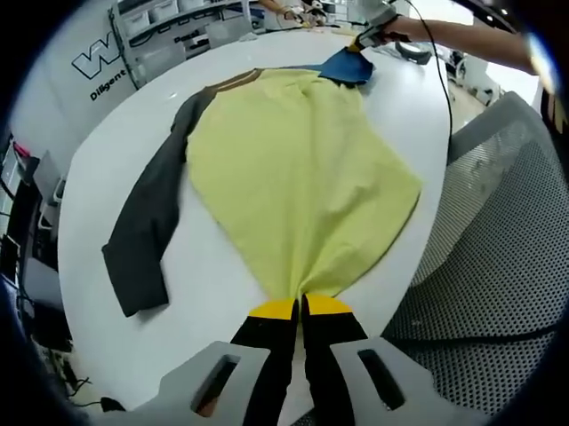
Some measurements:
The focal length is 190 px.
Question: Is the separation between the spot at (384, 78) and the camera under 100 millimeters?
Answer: no

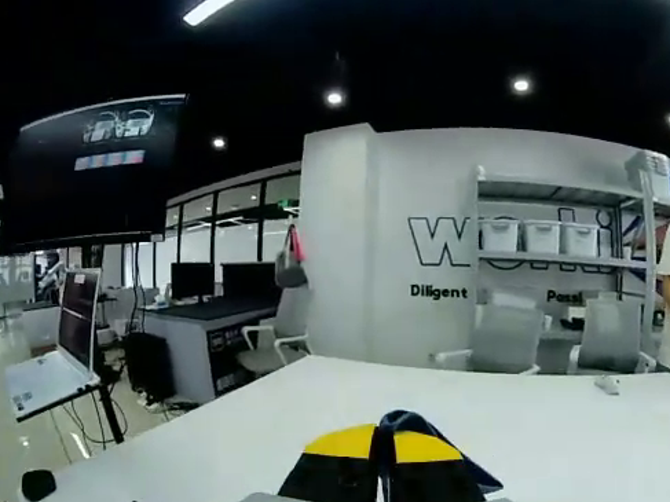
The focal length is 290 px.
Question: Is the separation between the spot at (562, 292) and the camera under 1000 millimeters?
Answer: no

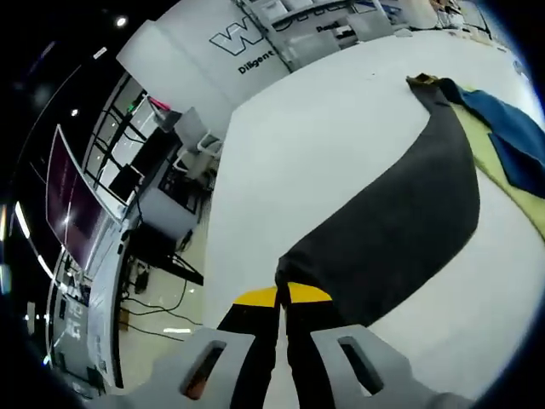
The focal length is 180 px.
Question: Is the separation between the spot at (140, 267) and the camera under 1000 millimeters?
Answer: no

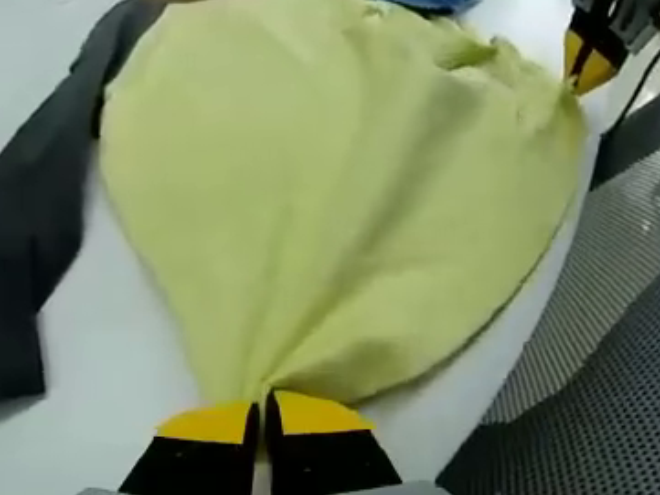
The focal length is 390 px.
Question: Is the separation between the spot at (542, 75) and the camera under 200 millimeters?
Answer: no

